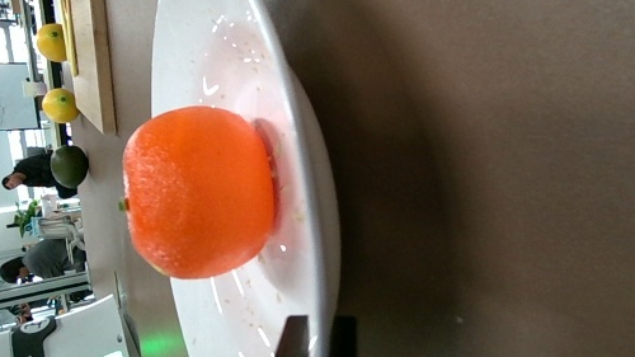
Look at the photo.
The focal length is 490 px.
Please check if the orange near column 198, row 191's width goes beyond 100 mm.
no
